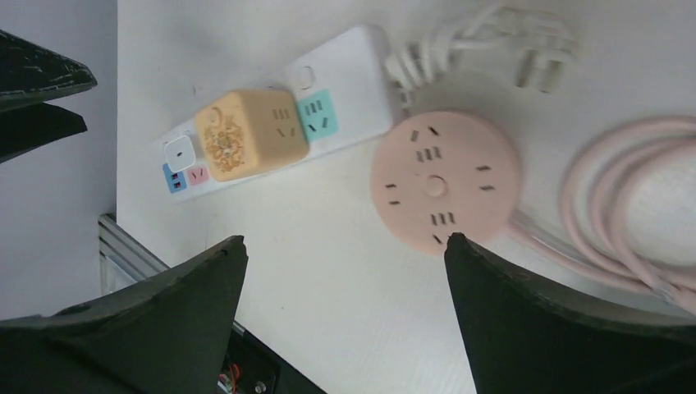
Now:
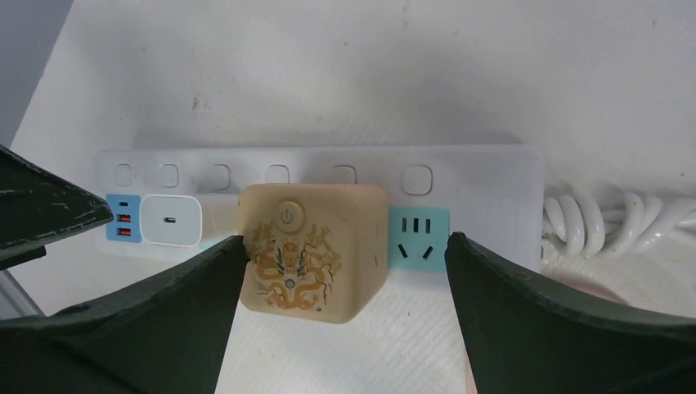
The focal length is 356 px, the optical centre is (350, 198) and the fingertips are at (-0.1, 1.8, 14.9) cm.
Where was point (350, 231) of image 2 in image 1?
[241, 111]
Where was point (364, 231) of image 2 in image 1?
[256, 112]
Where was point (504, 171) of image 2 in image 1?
[348, 49]
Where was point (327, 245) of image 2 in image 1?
[234, 124]
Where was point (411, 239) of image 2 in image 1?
[313, 117]
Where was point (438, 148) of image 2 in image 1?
[311, 52]
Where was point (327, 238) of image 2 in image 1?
[233, 120]
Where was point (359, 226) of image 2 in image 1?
[248, 108]
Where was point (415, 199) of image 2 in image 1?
[308, 90]
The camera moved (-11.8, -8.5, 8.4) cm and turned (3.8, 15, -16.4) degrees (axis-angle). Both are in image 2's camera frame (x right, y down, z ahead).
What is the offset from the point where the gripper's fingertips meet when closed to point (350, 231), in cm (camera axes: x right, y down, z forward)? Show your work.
Same point in image 1: (241, 111)
Lens distortion: small
With the camera's turn undone = (241, 111) rotated by (-3.8, -15, 16.4) degrees = (162, 83)
Disparity in x = 162 − 350 = -188 px
Pixels from centre = 162 − 350 = -188 px
Depth = (focal length × move right − pixels from centre × move ahead) / disparity = (356 × (-11.8) − (-188) × 8.4) / (-188) = (-4200.8 − (-1579.2)) / (-188) = -2621.6 / (-188) = 13.9 cm
Right of the camera = (x − centre x) × depth / focal length = (350 − 350) × 13.9 / 356 = 0.0 cm
Down from the camera = (y − centre y) × depth / focal length = (231 − 198) × 13.9 / 356 = 1.3 cm
From the fingertips = (right, down, depth) − fingertips = (0.0, 1.3, 13.9) − (-0.1, 1.8, 14.9) = (0.1, -0.5, -1.0) cm
If I closed now, would that point be between the fingertips? maybe
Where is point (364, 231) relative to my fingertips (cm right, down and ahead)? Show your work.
Same point in image 1: (256, 112)
Lens distortion: small
With the camera's turn undone = (256, 112) rotated by (-3.8, -15, 16.4) degrees = (179, 90)
Disparity in x = 179 − 364 = -185 px
Pixels from centre = 179 − 350 = -171 px
Depth = (focal length × move right − pixels from centre × move ahead) / disparity = (356 × (-11.8) − (-171) × 8.4) / (-185) = (-4200.8 − (-1436.4)) / (-185) = -2764.4 / (-185) = 14.9 cm
Right of the camera = (x − centre x) × depth / focal length = (364 − 350) × 14.9 / 356 = 0.6 cm
Down from the camera = (y − centre y) × depth / focal length = (231 − 198) × 14.9 / 356 = 1.4 cm
From the fingertips = (right, down, depth) − fingertips = (0.6, 1.4, 14.9) − (-0.1, 1.8, 14.9) = (0.7, -0.4, 0.0) cm
If I closed now, would that point be between the fingertips? yes
